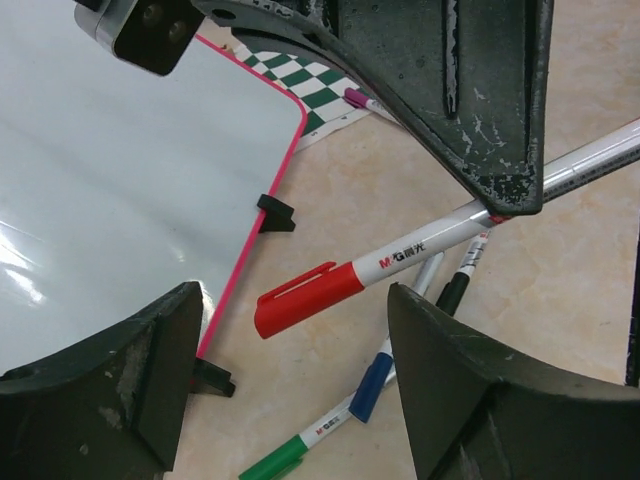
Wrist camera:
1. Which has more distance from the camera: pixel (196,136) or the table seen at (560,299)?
Pixel (196,136)
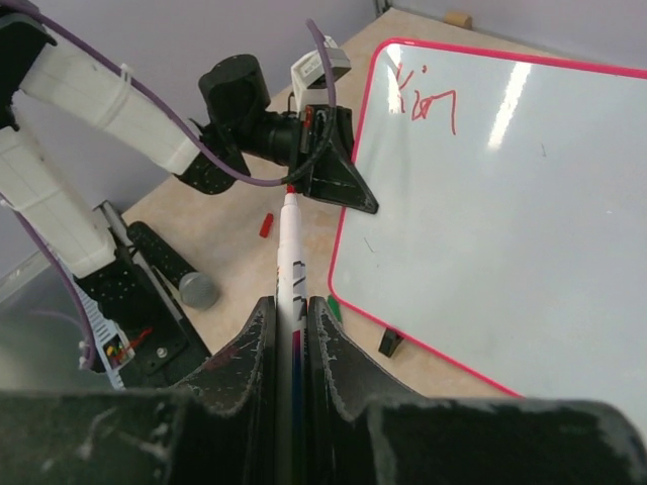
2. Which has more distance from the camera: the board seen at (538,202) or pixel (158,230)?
Pixel (158,230)
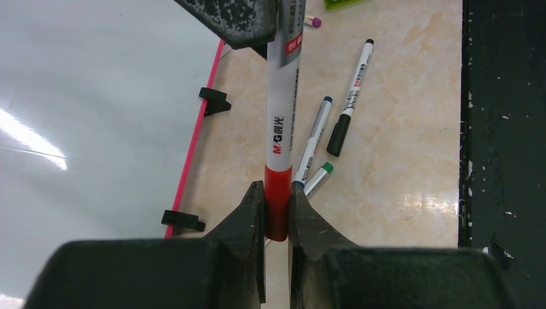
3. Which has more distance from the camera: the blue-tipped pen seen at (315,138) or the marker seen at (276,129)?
The blue-tipped pen
